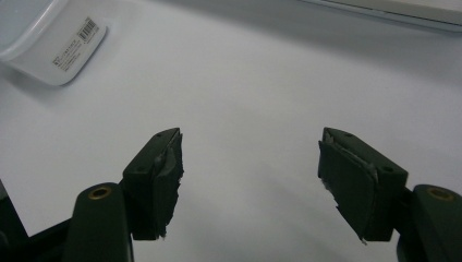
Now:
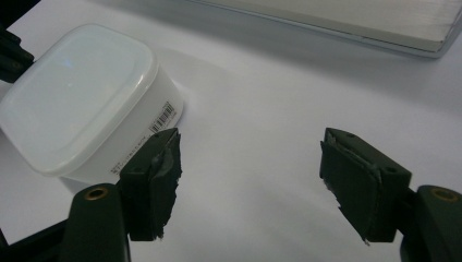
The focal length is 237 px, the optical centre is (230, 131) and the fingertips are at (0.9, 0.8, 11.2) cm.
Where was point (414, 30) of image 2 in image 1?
[445, 1]
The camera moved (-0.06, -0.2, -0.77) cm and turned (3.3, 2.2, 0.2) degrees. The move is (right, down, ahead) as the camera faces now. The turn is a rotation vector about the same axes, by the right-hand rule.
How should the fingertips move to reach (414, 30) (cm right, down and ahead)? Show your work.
Same point in image 1: (445, 1)
Lens distortion: small, but the parallax is too slight for a reliable depth
Depth by eye ≈ 17.2 cm
Right of the camera ≈ 13.5 cm
Down from the camera ≈ -7.4 cm
From the fingertips = (right, down, depth) − fingertips = (13.5, -7.4, 17.2) − (0.9, 0.8, 11.2) = (12.6, -8.2, 6.0) cm
Between the fingers? no
